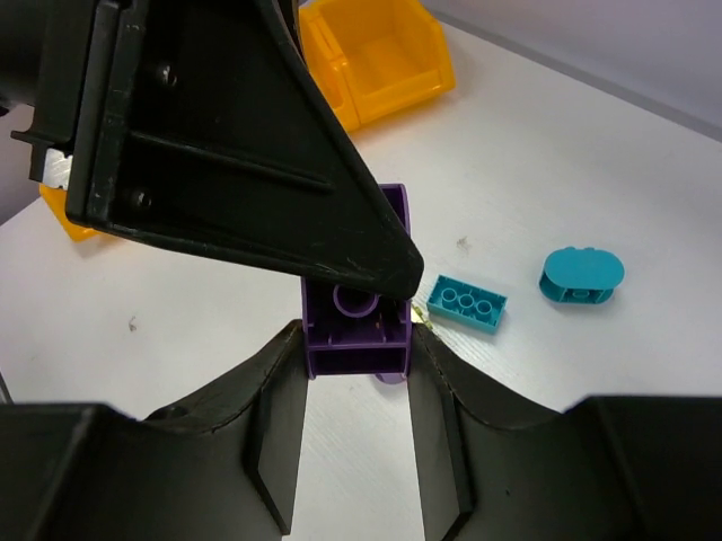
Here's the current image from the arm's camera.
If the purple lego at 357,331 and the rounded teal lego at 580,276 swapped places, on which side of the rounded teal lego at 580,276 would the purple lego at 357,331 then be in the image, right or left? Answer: right
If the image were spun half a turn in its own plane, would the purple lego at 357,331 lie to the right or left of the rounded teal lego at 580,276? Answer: right
